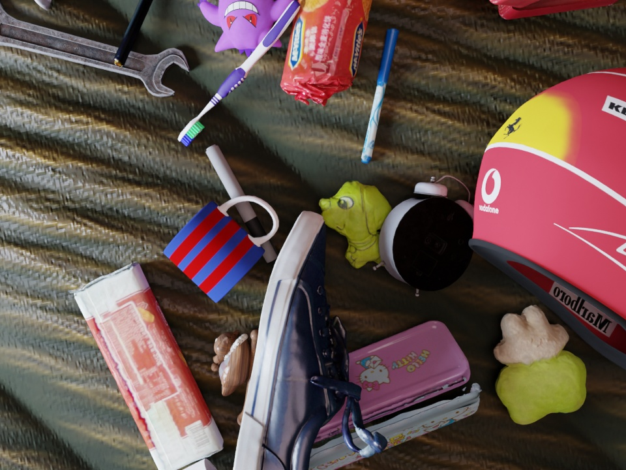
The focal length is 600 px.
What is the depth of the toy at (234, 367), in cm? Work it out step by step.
Opposite edges: (234, 331), (226, 396)
True span ≈ 7.0 cm
Apparent span = √((234 − 226)² + (396 − 331)²) = 65 px
Depth = focal length × true span / apparent span = 600 × 7.0 / 65 = 64.6 cm
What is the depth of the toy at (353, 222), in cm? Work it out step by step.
Opposite edges: (338, 191), (380, 262)
True span ≈ 8.7 cm
Apparent span = √((380 − 338)² + (262 − 191)²) = 82 px
Depth = focal length × true span / apparent span = 600 × 8.7 / 82 = 63.7 cm
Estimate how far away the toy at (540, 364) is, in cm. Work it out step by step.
Opposite edges: (530, 305), (530, 424)
True span ≈ 12.3 cm
Apparent span = 424 − 305 = 119 px
Depth = focal length × true span / apparent span = 600 × 12.3 / 119 = 62.0 cm
